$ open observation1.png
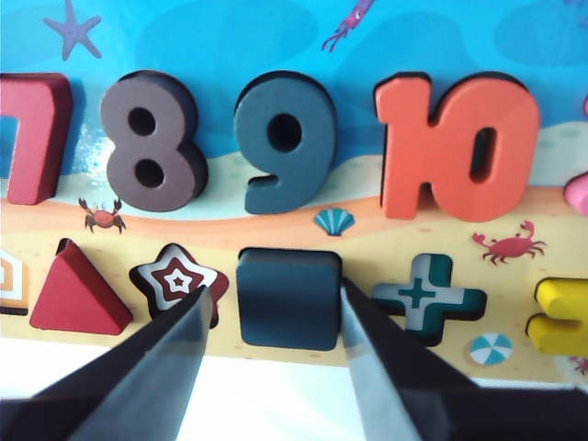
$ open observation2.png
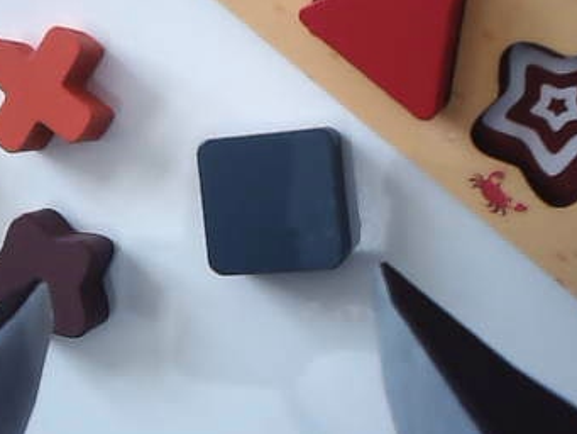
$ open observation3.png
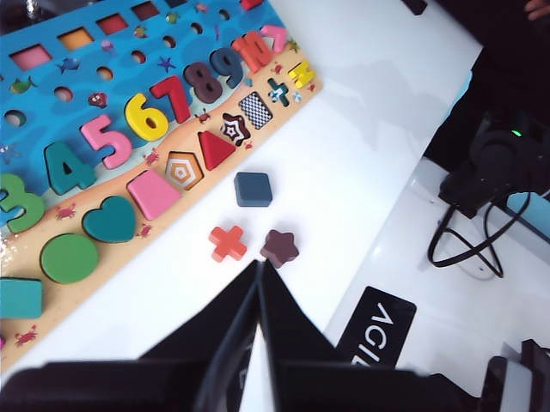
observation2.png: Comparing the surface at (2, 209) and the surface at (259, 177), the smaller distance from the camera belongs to the surface at (259, 177).
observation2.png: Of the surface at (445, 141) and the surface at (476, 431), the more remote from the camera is the surface at (445, 141).
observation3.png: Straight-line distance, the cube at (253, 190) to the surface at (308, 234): 6.7 centimetres.
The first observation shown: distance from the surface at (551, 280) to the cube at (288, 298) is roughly 8.1 centimetres
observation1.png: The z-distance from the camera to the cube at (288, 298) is 13.0 centimetres.
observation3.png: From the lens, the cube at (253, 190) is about 34.8 centimetres away.
